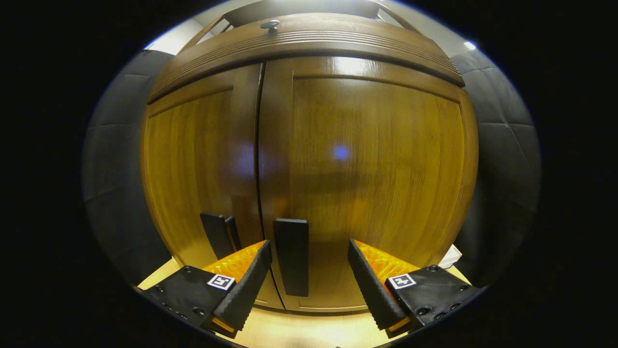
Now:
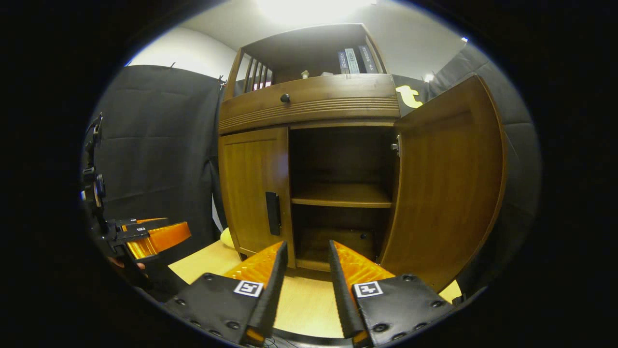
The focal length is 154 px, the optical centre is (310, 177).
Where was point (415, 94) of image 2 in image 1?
hidden
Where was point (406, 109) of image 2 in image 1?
hidden
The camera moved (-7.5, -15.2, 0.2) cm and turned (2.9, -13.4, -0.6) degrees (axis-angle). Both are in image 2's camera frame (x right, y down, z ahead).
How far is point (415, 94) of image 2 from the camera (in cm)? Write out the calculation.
In image 1: hidden, so can't triangulate
Depth ~ 82.6 cm
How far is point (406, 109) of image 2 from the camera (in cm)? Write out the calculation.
In image 1: hidden, so can't triangulate
Depth ~ 84.7 cm
